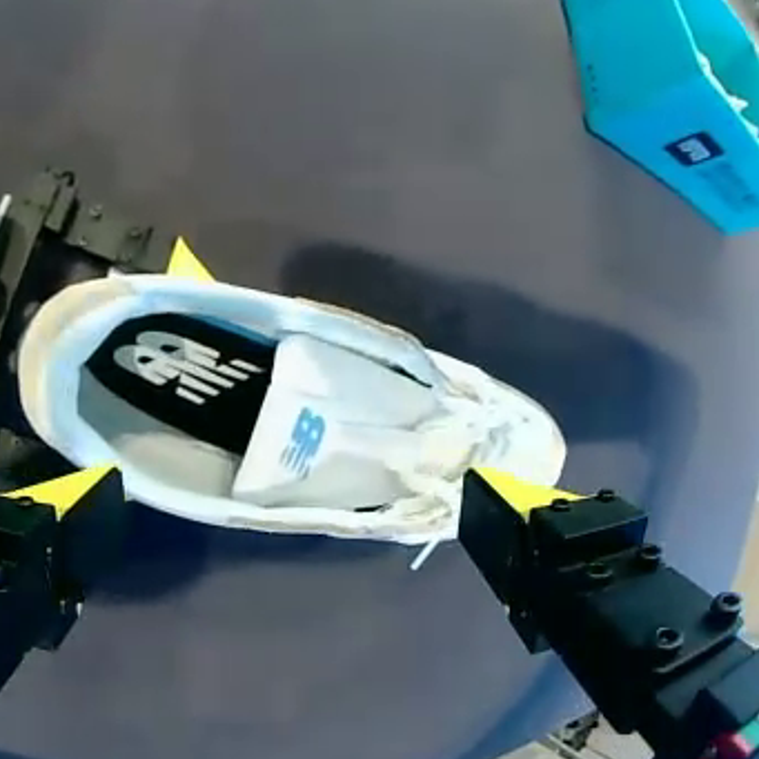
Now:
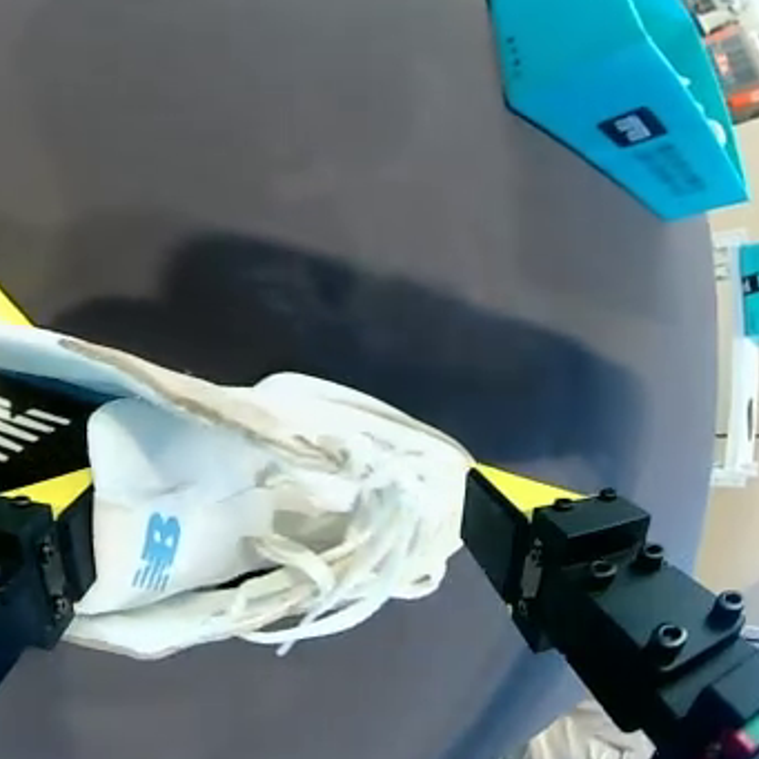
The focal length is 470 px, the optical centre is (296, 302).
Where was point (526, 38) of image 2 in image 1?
[602, 68]
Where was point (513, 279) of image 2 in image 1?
[589, 281]
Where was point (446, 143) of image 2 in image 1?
[536, 162]
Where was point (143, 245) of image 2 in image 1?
[304, 239]
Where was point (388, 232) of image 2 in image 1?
[491, 237]
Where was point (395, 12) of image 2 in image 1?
[492, 44]
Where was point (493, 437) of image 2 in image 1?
[568, 416]
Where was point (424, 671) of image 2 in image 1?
[495, 627]
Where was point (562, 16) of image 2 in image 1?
[632, 49]
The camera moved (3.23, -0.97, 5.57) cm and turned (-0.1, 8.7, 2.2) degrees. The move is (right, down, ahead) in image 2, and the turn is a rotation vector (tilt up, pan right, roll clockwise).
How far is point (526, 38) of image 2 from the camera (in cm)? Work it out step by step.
In image 1: (602, 68)
Lens distortion: too large to triangulate
Depth: about 31.3 cm
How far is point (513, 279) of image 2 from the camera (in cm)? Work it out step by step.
In image 1: (589, 281)
Lens distortion: too large to triangulate
Depth: about 30.9 cm
